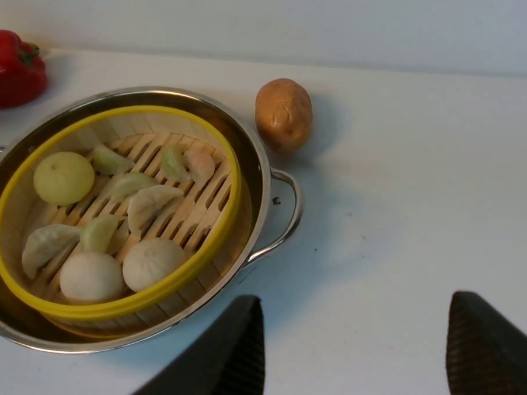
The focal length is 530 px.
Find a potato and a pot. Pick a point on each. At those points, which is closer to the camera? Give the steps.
Potato: pixel (282, 101), depth ≈ 54.8 cm
Pot: pixel (4, 314), depth ≈ 42.6 cm
Depths: 42.6 < 54.8
Answer: pot
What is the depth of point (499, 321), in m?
0.100
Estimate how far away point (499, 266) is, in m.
0.504
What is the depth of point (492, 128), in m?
0.593
